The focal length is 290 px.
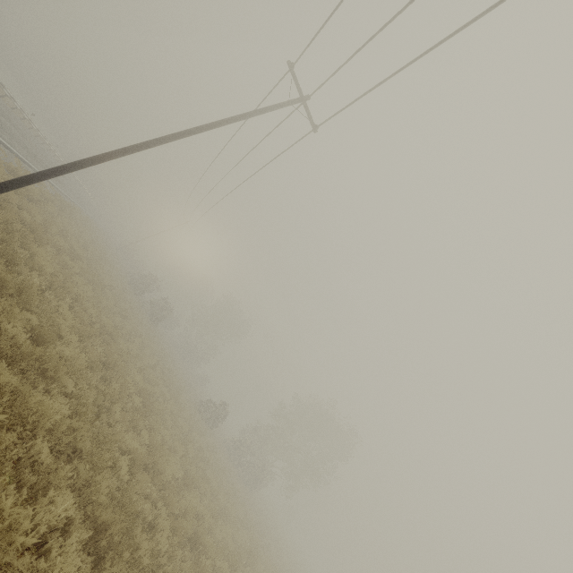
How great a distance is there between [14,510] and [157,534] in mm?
4027

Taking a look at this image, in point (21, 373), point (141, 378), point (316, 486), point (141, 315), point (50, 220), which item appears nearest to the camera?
point (21, 373)

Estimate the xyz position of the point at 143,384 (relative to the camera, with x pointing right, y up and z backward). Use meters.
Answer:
(-6.17, -4.23, -12.38)

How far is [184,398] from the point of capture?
23875mm

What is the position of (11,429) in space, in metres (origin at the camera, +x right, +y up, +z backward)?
(-4.53, -2.35, -4.71)

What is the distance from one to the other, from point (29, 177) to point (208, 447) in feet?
63.9

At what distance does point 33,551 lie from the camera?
4.06 metres

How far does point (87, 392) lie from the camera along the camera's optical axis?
729 cm

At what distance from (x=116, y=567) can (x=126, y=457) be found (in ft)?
7.78

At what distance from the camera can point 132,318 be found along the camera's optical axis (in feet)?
69.1

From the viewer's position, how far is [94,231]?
30.4 metres

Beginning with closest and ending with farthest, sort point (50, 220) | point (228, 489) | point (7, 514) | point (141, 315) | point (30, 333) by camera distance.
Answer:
1. point (7, 514)
2. point (30, 333)
3. point (50, 220)
4. point (228, 489)
5. point (141, 315)

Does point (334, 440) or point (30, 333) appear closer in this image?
point (30, 333)

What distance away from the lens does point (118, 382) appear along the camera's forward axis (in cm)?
1005

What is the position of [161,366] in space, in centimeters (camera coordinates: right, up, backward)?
(-907, -582, -2081)

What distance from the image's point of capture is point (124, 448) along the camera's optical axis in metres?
7.86

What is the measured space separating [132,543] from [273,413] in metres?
34.4

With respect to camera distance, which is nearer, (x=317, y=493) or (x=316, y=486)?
(x=316, y=486)

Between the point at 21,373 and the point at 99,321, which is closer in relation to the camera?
the point at 21,373

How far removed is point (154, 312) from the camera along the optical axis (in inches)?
1313

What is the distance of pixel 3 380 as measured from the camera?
4449mm
